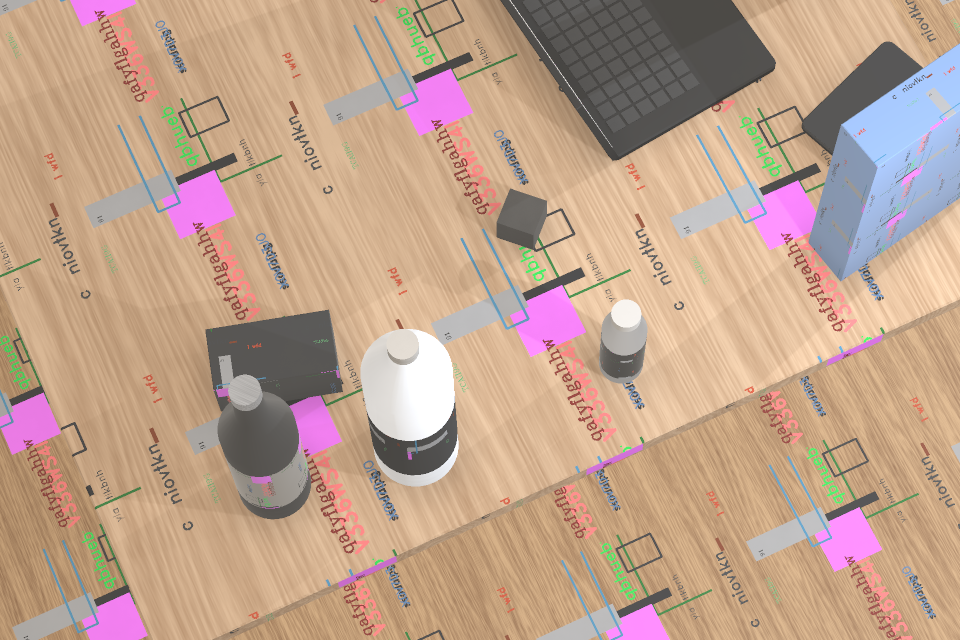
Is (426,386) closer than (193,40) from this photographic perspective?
Yes

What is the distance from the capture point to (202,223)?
2.715 meters

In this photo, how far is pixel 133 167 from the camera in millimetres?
2740

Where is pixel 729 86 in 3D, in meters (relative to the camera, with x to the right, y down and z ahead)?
(0.271, -0.254, 2.748)

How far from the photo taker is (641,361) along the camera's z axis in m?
2.612

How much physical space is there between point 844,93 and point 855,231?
25.1 centimetres

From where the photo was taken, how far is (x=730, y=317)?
2668 millimetres

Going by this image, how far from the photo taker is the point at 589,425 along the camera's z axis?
2.629 m

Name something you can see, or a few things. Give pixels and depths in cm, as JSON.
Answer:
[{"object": "bottle", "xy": [410, 406], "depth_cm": 238.3}, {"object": "box", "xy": [277, 356], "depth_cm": 258.6}]

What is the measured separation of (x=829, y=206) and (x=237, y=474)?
2.158ft

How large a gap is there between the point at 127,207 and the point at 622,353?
571 millimetres

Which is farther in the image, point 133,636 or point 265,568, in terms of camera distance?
point 133,636

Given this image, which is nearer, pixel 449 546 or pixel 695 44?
pixel 695 44

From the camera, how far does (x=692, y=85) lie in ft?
9.017

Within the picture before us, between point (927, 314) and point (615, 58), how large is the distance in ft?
1.438

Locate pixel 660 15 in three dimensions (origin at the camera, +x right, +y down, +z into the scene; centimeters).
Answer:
(19.8, -33.5, 278.0)

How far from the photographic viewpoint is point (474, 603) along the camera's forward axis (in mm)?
3244

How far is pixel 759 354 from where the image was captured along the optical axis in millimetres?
2653
